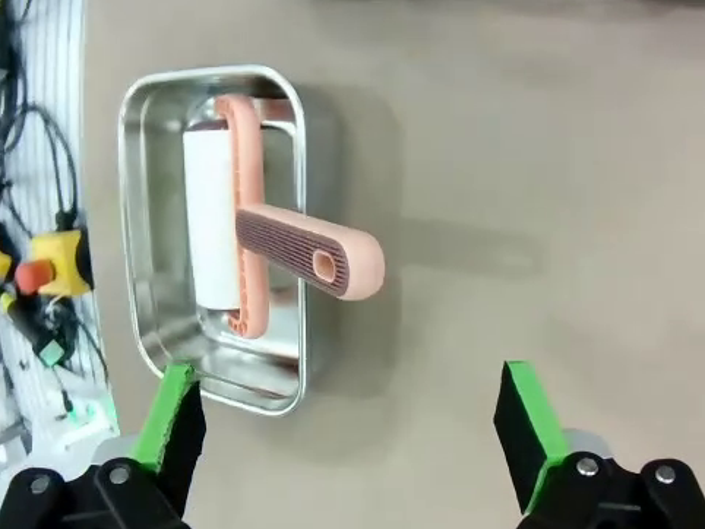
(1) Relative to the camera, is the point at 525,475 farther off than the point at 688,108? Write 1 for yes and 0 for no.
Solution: 0
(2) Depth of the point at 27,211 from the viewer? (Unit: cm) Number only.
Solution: 68.8
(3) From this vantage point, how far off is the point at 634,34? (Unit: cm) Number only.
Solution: 20.7
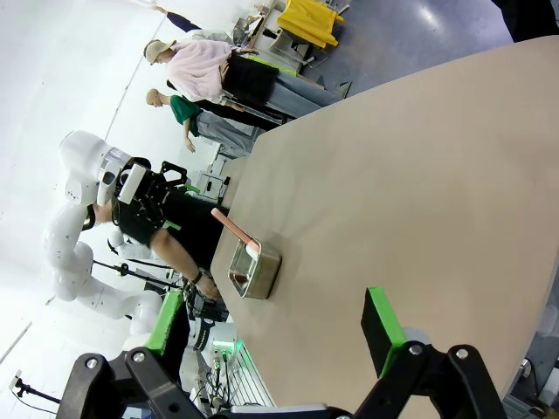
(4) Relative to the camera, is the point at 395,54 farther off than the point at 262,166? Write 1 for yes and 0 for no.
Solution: 1
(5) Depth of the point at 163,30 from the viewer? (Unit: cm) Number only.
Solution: 440.4
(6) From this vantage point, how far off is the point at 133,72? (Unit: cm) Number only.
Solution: 433.7
